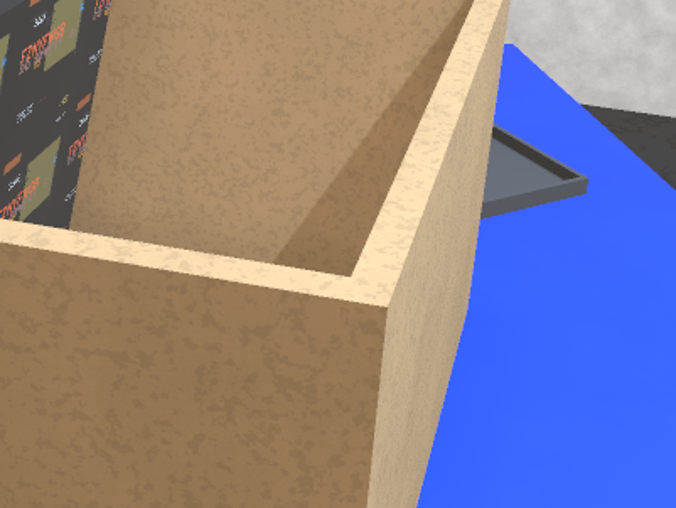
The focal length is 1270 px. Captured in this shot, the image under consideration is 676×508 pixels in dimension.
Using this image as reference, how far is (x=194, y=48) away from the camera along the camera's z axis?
22.68 inches

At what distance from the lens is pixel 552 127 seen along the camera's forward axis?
837mm

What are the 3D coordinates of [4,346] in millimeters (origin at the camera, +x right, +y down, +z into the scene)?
(-77, 22, 304)

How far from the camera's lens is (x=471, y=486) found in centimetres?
49.5

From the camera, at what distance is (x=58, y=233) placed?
11.68 inches

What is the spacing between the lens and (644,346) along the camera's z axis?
0.597m

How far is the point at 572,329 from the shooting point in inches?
23.87

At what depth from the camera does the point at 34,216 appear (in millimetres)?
557

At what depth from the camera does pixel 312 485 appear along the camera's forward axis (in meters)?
0.304

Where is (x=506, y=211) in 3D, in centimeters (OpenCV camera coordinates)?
(9.6, -2.4, 71.5)

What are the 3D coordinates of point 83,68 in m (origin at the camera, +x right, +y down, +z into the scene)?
(-0.107, -0.079, 0.551)

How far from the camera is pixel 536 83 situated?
0.911m
